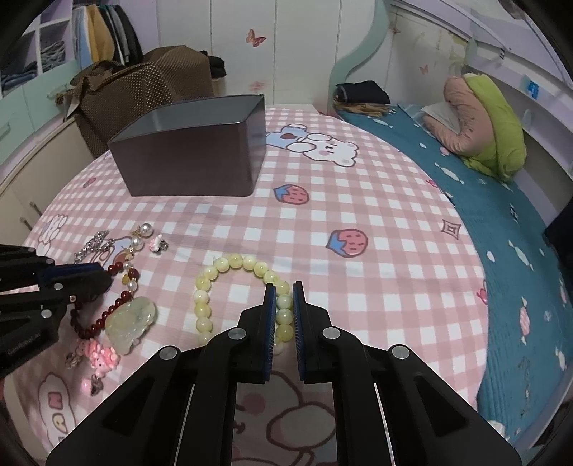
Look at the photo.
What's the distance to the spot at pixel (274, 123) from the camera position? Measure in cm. That's 30.8 centimeters.
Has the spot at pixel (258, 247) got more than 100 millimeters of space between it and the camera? Yes.
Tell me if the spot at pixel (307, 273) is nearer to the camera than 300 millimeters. Yes.
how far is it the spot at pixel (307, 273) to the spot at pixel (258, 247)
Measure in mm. Looks like 39 millimeters.
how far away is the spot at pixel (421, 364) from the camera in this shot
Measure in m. That's 0.056 meters.
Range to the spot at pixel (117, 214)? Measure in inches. That's 7.0 inches.
